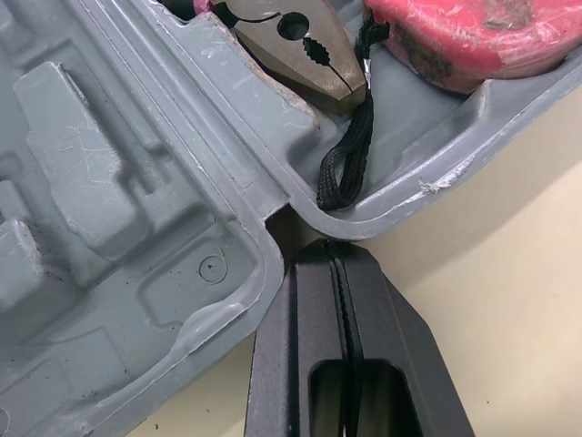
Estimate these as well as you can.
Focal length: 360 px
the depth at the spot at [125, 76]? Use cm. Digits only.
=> 10.2
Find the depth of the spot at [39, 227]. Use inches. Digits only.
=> 4.0
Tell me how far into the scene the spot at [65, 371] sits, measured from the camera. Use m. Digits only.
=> 0.094
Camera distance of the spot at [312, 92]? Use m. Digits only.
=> 0.098
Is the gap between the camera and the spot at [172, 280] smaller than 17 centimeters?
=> Yes.
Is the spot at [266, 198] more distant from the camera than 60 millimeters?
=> Yes.
